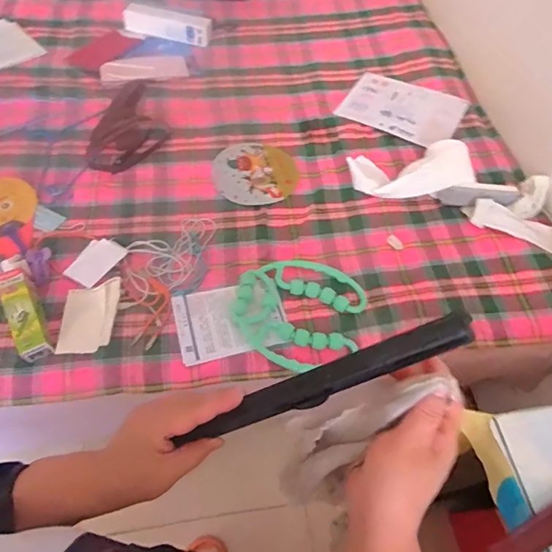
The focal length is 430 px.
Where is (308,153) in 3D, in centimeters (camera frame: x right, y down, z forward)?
(8.5, -31.9, 111.8)

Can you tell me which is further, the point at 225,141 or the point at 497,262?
the point at 225,141

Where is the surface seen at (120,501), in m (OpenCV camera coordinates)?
(-0.124, 0.181, 0.343)

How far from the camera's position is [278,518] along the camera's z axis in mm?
1167

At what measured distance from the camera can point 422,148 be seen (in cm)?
112.5

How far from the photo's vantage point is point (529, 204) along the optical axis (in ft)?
3.297

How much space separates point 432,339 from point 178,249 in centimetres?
71.1

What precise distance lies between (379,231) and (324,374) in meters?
0.708

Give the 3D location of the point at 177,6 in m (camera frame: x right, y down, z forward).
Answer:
(-0.322, -0.884, 1.407)

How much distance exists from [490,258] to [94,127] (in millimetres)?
1023

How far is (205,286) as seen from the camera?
0.885 metres

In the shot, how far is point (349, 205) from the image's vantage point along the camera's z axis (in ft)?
3.421

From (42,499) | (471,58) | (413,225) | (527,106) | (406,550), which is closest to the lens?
(406,550)

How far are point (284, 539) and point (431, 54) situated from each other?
4.771ft

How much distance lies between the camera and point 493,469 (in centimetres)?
55.9

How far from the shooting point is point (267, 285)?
88.4 centimetres

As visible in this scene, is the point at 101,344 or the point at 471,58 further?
the point at 471,58

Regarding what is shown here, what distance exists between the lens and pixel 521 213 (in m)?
1.009

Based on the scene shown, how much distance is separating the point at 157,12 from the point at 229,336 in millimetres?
1121

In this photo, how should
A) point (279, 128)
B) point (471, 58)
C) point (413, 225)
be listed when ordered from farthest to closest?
point (471, 58), point (279, 128), point (413, 225)

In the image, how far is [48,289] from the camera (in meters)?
0.857

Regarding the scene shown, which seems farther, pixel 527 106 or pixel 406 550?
pixel 527 106

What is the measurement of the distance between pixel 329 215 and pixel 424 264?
246 millimetres
